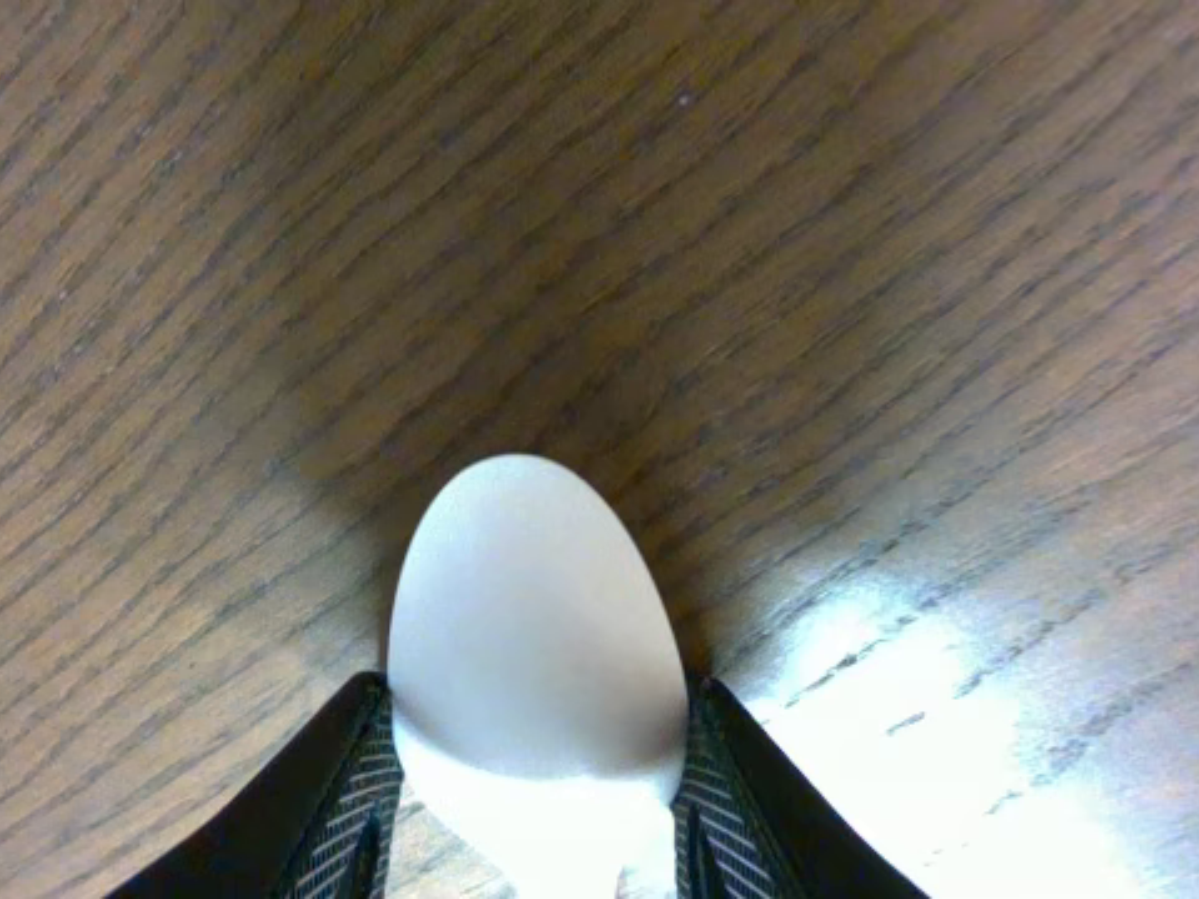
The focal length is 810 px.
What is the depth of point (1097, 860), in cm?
9.5
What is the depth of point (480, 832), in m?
0.096
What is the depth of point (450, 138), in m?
0.079
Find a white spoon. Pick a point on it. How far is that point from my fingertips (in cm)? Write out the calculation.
Where the fingertips would meet: at (530, 743), depth ≈ 9.5 cm
White spoon: at (535, 673), depth ≈ 9.0 cm
Forward = object depth - fingertip depth = 9.0 - 9.5 = -0.5 cm
Right of the fingertips ≈ 0.1 cm
Down from the fingertips ≈ -1.0 cm
Straight-line distance = sqrt(forward^2 + right^2 + down^2) = sqrt((-0.5)^2 + 0.1^2 + (-1.0)^2) = 1.1 cm
